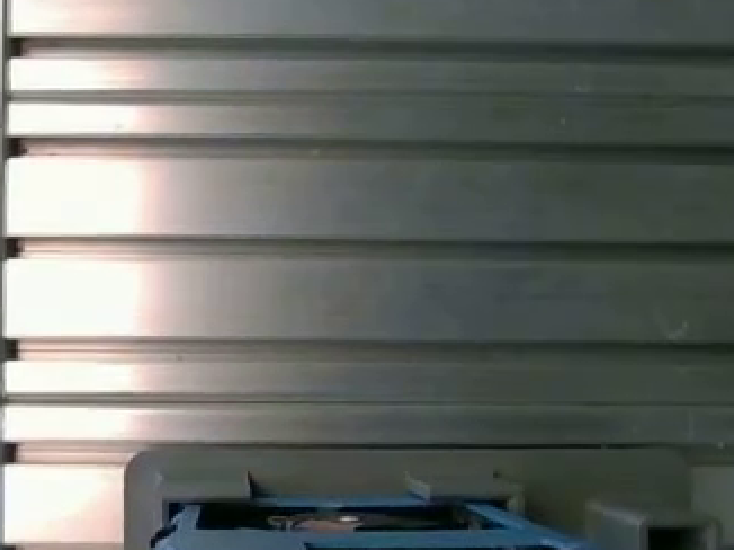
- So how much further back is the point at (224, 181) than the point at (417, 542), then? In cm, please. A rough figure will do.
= 12
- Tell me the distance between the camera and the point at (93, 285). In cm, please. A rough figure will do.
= 34
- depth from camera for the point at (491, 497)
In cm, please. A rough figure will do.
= 31
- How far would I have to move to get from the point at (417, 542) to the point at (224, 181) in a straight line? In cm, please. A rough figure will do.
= 17
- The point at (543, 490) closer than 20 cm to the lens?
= Nope
